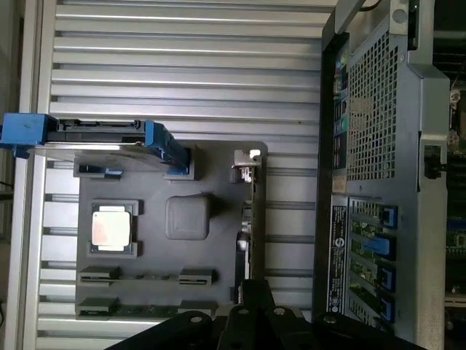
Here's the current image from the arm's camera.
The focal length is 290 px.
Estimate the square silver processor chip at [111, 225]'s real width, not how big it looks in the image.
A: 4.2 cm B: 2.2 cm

A

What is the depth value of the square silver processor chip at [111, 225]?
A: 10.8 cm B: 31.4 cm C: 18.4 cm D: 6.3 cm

B

